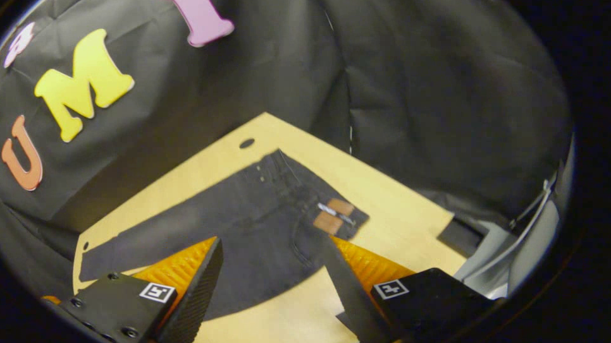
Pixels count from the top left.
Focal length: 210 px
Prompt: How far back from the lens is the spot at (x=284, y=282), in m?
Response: 0.267 m.

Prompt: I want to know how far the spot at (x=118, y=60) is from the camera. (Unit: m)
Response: 0.289 m.

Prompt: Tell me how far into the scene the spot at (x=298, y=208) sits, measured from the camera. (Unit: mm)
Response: 365 mm.

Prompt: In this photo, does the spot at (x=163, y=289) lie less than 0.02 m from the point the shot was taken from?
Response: No.

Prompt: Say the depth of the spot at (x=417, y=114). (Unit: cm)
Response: 67.6 cm.

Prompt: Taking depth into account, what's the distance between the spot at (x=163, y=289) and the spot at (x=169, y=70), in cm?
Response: 61.3 cm.

